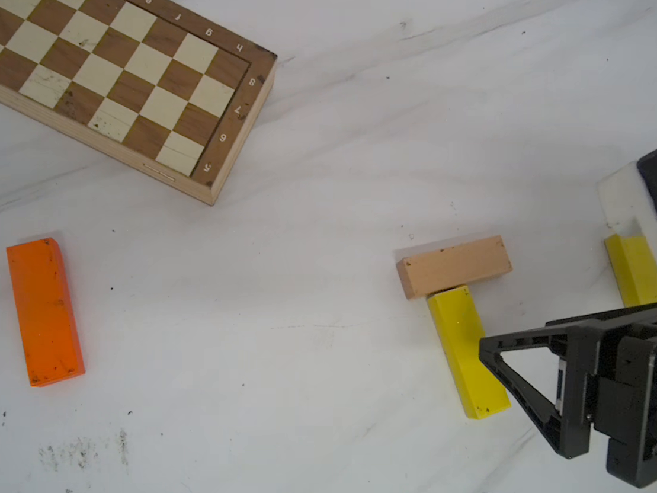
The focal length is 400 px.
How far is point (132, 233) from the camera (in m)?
0.29
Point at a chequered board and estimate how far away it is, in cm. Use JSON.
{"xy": [90, 69], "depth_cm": 28.5}
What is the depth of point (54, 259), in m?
0.27
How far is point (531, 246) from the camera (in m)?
0.34
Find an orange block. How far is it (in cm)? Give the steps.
Location: (43, 312)
Endpoints: (31, 242), (58, 382)
Size in the image = sqrt((58 - 31)**2 + (382 - 242)**2) = 143 px
Physical size ~ 9.0 cm
Distance from the camera = focal length * physical size / size in the image = 400 * 9.0 / 143 = 25.2 cm
